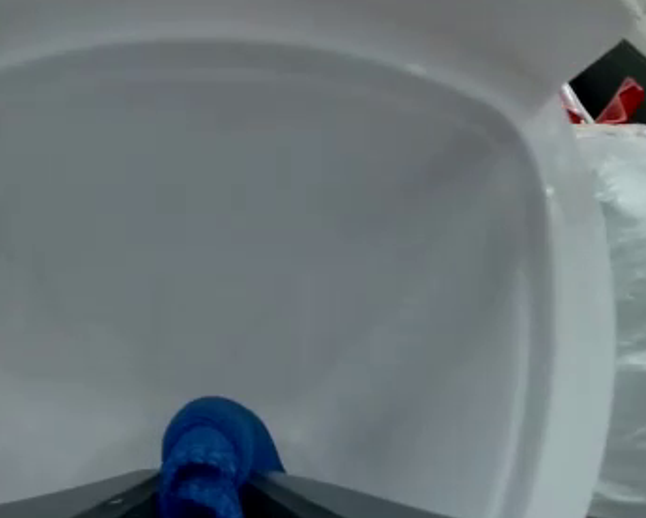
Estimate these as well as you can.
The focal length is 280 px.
- pixel (254, 365) z distance from camera: 18 cm
- viewer distance to pixel (188, 363): 16 cm
- pixel (453, 147) distance from lens: 29 cm
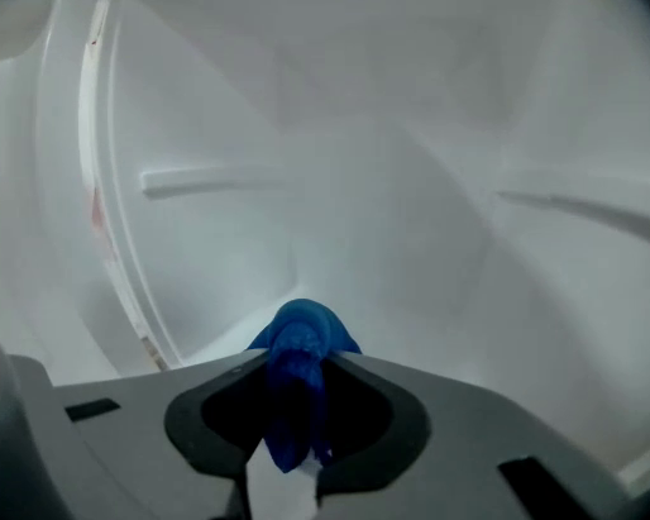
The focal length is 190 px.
- pixel (285, 230) z distance from camera: 20 cm
- viewer distance to pixel (214, 136): 12 cm
- the cabinet at (433, 186) distance from lens: 14 cm
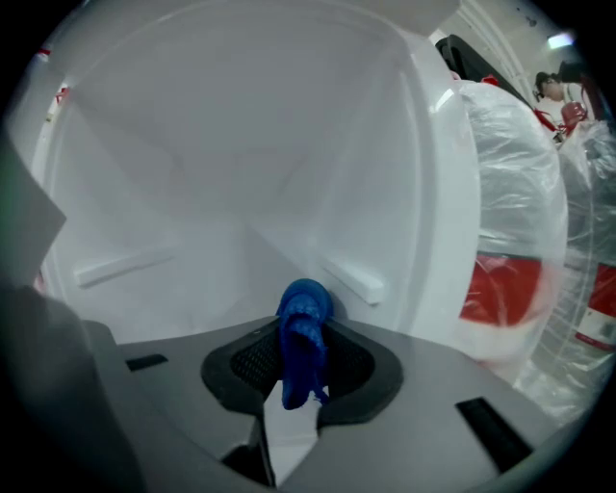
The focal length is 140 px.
- pixel (271, 126) z distance from camera: 16 cm
- viewer distance to pixel (267, 268): 19 cm
- pixel (217, 190) distance from lens: 16 cm
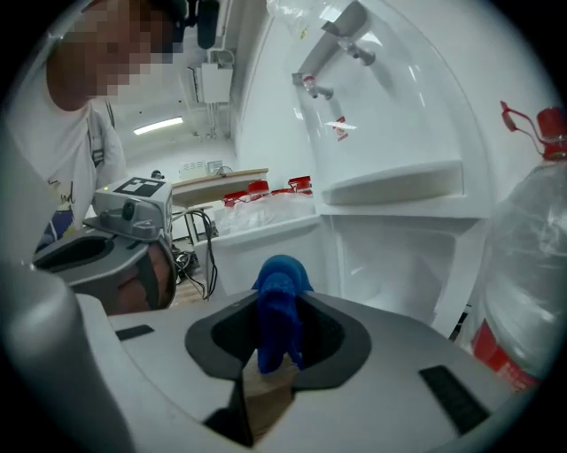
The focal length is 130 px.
- pixel (178, 122) z distance from camera: 254 cm
- viewer distance to the cloth at (279, 305): 8 cm
- pixel (238, 220) distance from lens: 34 cm
